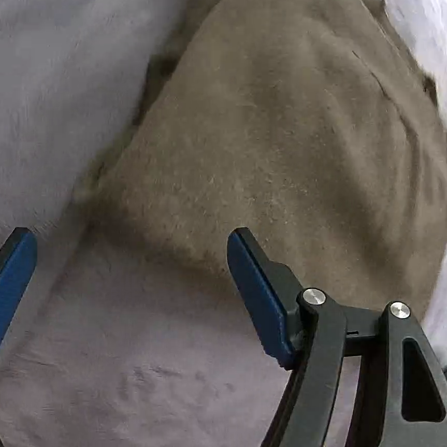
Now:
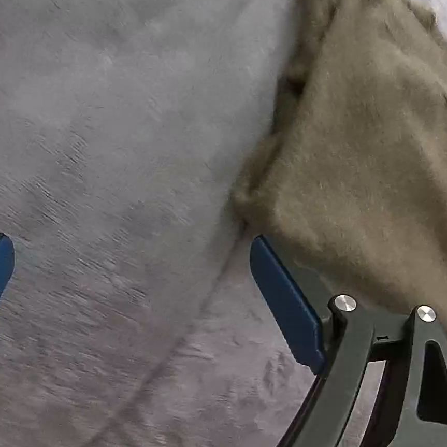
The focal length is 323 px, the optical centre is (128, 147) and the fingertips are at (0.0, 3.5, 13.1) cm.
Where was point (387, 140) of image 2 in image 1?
[299, 131]
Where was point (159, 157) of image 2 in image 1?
out of view
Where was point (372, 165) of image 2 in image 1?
[276, 159]
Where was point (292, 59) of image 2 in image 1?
[171, 37]
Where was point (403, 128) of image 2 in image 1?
[321, 118]
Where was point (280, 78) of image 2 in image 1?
[152, 60]
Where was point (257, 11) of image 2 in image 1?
out of view
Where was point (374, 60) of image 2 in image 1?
[291, 37]
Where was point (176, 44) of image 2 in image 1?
[21, 24]
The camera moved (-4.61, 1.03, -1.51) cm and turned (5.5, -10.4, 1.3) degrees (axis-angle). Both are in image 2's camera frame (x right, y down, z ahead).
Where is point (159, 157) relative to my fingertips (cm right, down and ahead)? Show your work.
In image 1: out of view, so can't triangulate
Depth by eye ≈ 13.9 cm
Right of the camera = (x - centre x) * depth / focal length = (159 - 128) * 13.9 / 323 = 1.3 cm
Down from the camera = (y - centre y) * depth / focal length = (157 - 147) * 13.9 / 323 = 0.4 cm
From the fingertips = (right, down, depth) - fingertips = (1.3, 0.4, 13.9) - (0.0, 3.5, 13.1) = (1.3, -3.1, 0.8) cm
If I closed now, would that point be between the fingertips? no
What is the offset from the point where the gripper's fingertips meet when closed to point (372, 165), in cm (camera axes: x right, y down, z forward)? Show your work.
In image 1: (276, 159)
Lens distortion: too large to triangulate
Depth by eye ≈ 16.2 cm
Right of the camera ≈ 15.5 cm
Down from the camera ≈ 1.1 cm
From the fingertips = (right, down, depth) - fingertips = (15.5, 1.1, 16.2) - (0.0, 3.5, 13.1) = (15.5, -2.4, 3.1) cm
If I closed now, would that point be between the fingertips? no
